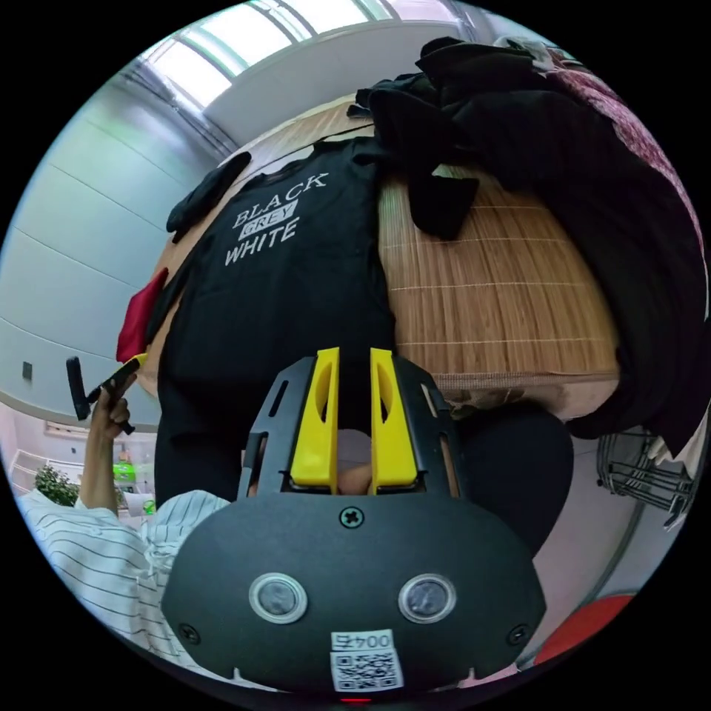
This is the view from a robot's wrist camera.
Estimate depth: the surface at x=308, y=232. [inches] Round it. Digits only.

13

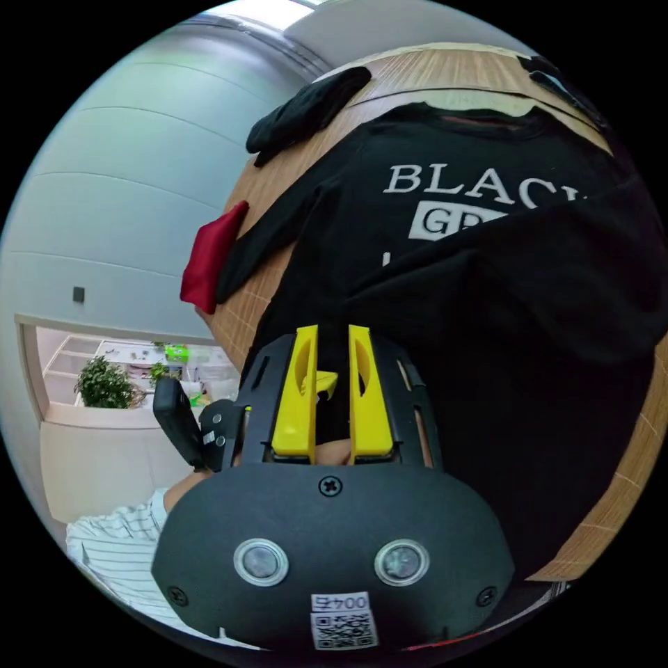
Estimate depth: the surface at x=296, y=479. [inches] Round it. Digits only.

2

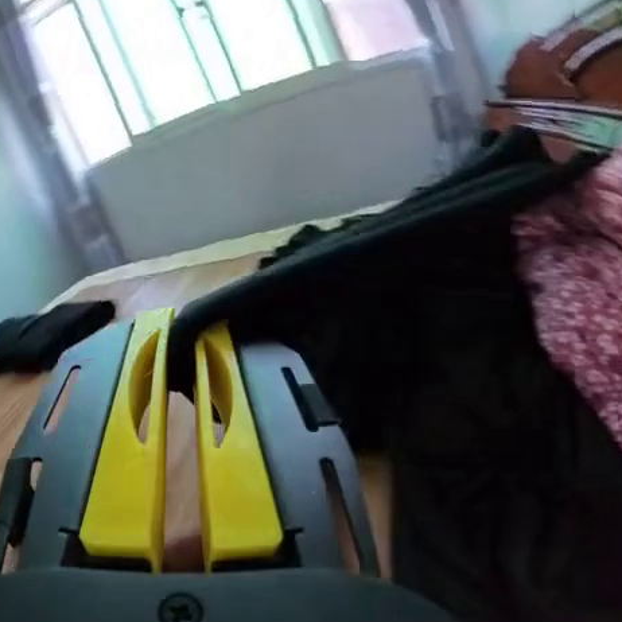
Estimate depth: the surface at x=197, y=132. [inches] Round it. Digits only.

104

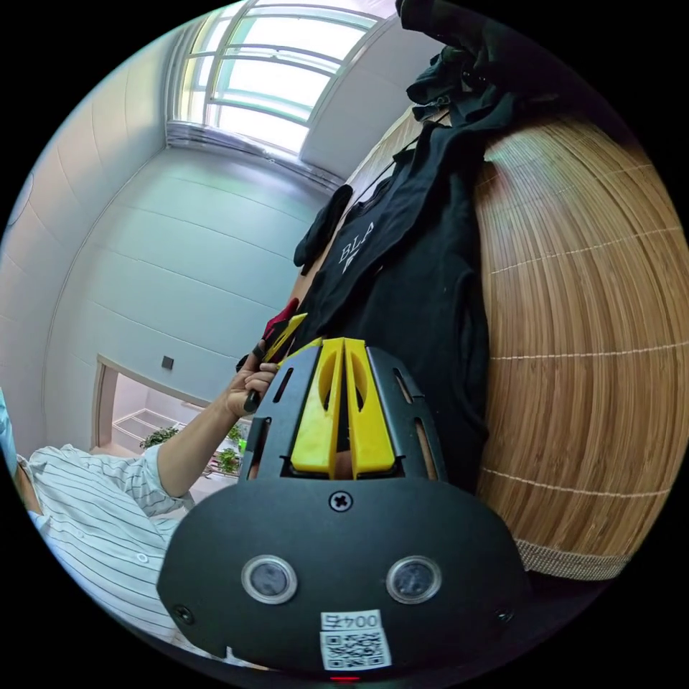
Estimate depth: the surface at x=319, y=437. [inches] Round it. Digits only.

3

